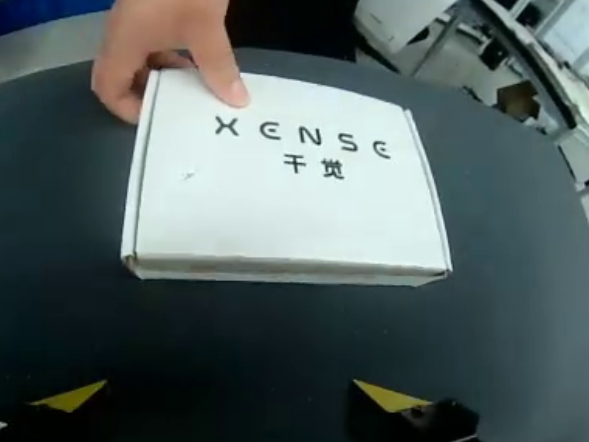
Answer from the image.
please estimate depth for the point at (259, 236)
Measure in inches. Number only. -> 6.7
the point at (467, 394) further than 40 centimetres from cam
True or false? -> False.
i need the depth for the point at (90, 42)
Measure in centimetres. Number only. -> 124.3
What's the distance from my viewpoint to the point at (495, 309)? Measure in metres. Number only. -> 0.263
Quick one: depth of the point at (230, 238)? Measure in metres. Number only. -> 0.164
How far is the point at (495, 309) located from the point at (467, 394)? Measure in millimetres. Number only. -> 87
